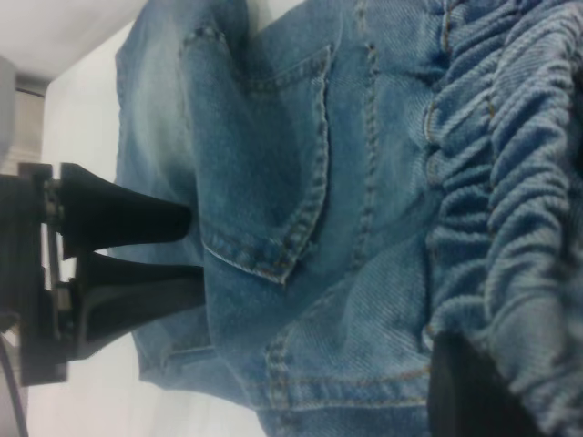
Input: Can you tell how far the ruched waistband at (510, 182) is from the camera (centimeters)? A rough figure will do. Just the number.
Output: 15
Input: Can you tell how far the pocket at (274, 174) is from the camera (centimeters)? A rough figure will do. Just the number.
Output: 25
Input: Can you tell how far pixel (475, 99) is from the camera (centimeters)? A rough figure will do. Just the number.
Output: 17
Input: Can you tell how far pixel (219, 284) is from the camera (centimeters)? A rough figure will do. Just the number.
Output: 24
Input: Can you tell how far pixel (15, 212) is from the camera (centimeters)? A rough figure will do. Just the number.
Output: 26
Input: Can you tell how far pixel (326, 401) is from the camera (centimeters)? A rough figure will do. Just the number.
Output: 18
